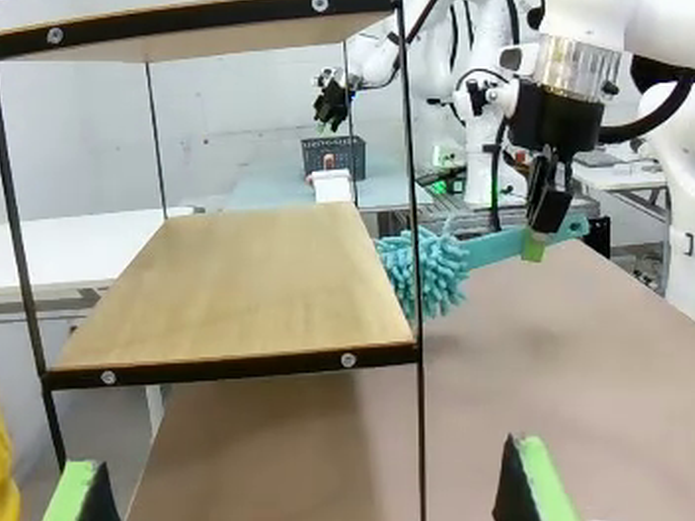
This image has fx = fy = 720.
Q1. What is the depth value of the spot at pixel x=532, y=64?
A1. Around 67.7cm

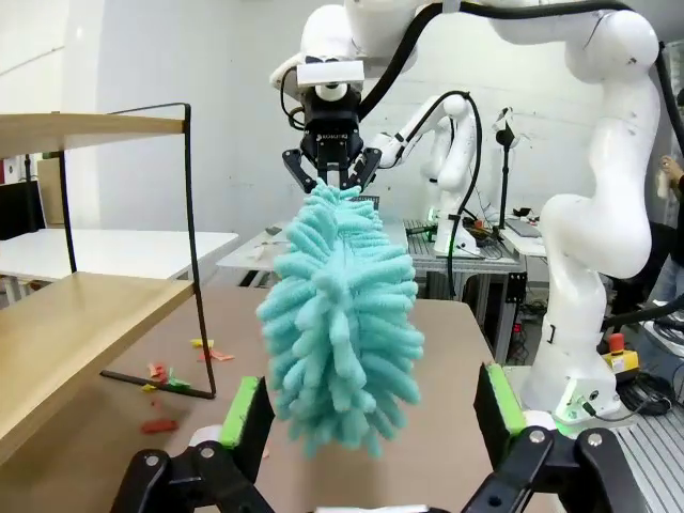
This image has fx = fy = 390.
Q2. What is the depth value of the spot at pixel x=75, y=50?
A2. Around 135.8cm

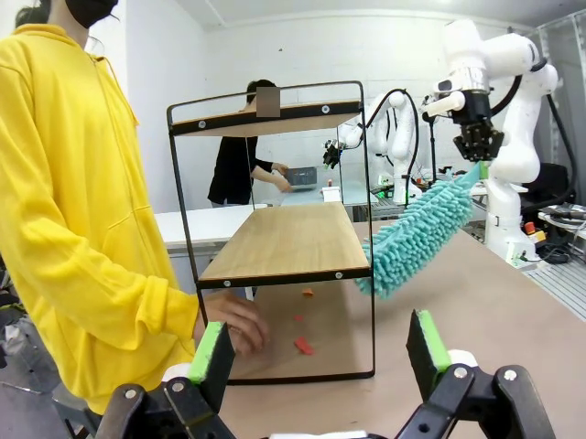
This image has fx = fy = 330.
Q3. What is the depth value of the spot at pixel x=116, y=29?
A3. Around 153.8cm

